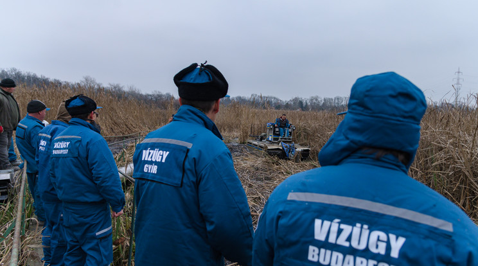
The man in blue jacket at pixel <31, 147> — depth?
A: 4.23 meters
B: 7.47 meters
=> A
Tell me which of the blue trousers at pixel <36, 195> and the blue work jacket at pixel <85, 167> sits nearer to the lens.
A: the blue trousers
B: the blue work jacket
=> B
Tell me how far into the scene the hood on jacket at pixel <378, 118> sits, measured from the camera.
A: 0.72 meters
B: 0.44 meters
C: 1.19 meters
=> C
What distance is point <385, 189> from the camera at?
A: 0.61 meters
B: 1.15 meters
=> B
Of point <474, 173> and point <380, 169>, which lies nearer to the camera?
A: point <380, 169>
B: point <474, 173>
=> A
What's the range from the camera to point <394, 224>?
A: 0.36 meters
B: 0.20 meters
C: 0.64 meters
D: 1.12 meters
=> D
The hood on jacket at pixel <378, 118> from the blue work jacket at pixel <85, 167>, distance?
A: 5.37 meters
B: 2.51 meters
C: 11.48 meters
=> B
